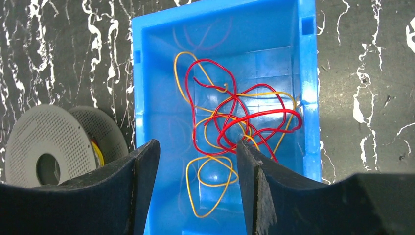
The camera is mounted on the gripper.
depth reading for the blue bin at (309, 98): 144 millimetres
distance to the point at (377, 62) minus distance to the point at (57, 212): 171 millimetres
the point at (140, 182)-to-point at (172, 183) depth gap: 126 millimetres
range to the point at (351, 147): 230 millimetres
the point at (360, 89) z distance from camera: 226 millimetres
